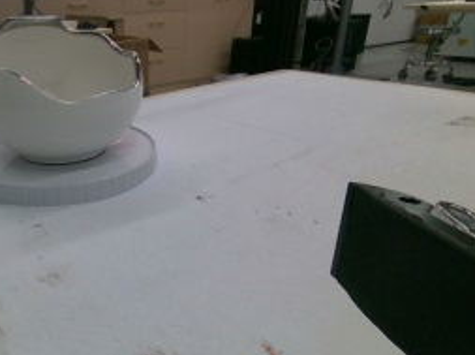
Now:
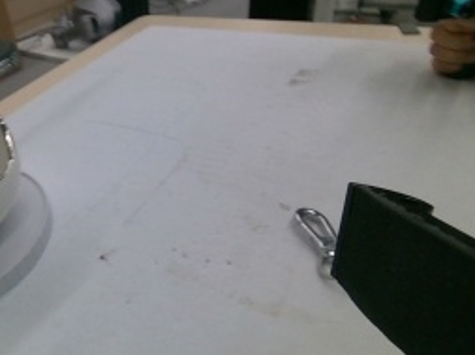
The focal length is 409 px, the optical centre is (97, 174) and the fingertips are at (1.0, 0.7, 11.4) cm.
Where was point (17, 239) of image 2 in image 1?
[117, 165]
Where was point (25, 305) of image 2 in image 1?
[111, 211]
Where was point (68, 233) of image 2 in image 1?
[169, 177]
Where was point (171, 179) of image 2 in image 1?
[288, 163]
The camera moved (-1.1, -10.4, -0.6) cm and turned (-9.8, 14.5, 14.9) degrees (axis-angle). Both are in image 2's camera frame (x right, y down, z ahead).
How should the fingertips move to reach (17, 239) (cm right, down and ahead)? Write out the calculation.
In image 1: (117, 165)
Lens distortion: small
With the camera's turn undone = (117, 165) rotated by (9.8, -14.5, -14.9) degrees = (0, 102)
Disparity in y = 102 − 239 = -137 px
Pixels from centre = 102 − 174 = -72 px
Depth = (focal length × move down − pixels from centre × move ahead) ÷ disparity = (409 × (-10.4) − (-72) × (-0.6)) ÷ (-137) = (-4253.6 − 43.2) ÷ (-137) = -4296.8 ÷ (-137) = 31.4 cm
Right of the camera = (x − centre x) × depth ÷ focal length = (17 − 97) × 31.4 ÷ 409 = -6.1 cm
Down from the camera = (y − centre y) × depth ÷ focal length = (239 − 174) × 31.4 ÷ 409 = 5.0 cm
From the fingertips = (right, down, depth) − fingertips = (-6.1, 5.0, 31.4) − (1.0, 0.7, 11.4) = (-7.1, 4.3, 20.0) cm
Between the fingers? no
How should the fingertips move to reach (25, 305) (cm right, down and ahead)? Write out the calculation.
In image 1: (111, 211)
Lens distortion: small
With the camera's turn undone = (111, 211) rotated by (9.8, -14.5, -14.9) degrees = (7, 150)
Disparity in y = 150 − 305 = -155 px
Pixels from centre = 150 − 174 = -24 px
Depth = (focal length × move down − pixels from centre × move ahead) ÷ disparity = (409 × (-10.4) − (-24) × (-0.6)) ÷ (-155) = (-4253.6 − 14.4) ÷ (-155) = -4268 ÷ (-155) = 27.5 cm
Right of the camera = (x − centre x) × depth ÷ focal length = (25 − 97) × 27.5 ÷ 409 = -4.8 cm
Down from the camera = (y − centre y) × depth ÷ focal length = (305 − 174) × 27.5 ÷ 409 = 8.8 cm
From the fingertips = (right, down, depth) − fingertips = (-4.8, 8.8, 27.5) − (1.0, 0.7, 11.4) = (-5.8, 8.1, 16.1) cm
Between the fingers? no
